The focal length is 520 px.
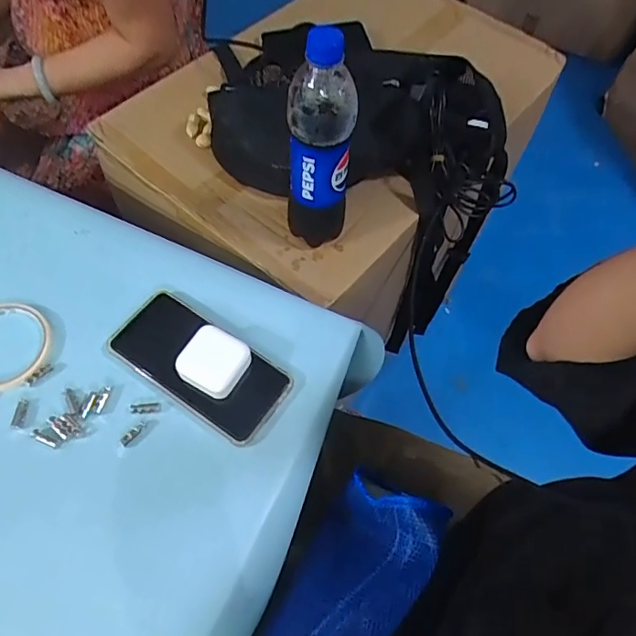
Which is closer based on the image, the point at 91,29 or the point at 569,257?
the point at 91,29

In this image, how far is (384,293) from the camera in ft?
2.363

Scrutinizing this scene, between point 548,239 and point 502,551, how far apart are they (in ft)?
3.925

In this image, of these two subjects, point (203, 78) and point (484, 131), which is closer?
point (484, 131)

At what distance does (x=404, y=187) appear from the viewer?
0.659 m

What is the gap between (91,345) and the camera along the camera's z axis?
1.623 ft

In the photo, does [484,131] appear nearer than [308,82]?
No

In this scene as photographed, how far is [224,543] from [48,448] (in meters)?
0.171

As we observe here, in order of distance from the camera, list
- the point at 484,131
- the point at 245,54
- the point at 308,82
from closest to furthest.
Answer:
the point at 308,82, the point at 484,131, the point at 245,54

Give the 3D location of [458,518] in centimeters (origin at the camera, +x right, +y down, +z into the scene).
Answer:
(13.8, 19.7, 51.3)

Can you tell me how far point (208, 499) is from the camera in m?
0.425

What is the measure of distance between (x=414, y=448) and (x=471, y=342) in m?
0.960

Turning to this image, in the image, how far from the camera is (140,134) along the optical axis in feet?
2.178

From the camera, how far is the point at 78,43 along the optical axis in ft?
2.674

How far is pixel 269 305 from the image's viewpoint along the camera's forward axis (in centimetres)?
52.3

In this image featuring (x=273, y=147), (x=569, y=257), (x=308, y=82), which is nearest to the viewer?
(x=308, y=82)

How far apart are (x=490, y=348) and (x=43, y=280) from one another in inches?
47.45

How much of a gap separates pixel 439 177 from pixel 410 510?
386mm

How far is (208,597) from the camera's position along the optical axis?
1.306 ft

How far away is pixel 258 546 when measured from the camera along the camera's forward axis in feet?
1.366

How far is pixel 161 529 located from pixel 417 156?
0.493 meters

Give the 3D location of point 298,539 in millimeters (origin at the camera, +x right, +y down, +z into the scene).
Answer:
(-19, 218, 514)

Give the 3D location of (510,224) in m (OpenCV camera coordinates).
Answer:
(0.508, -0.247, 1.376)
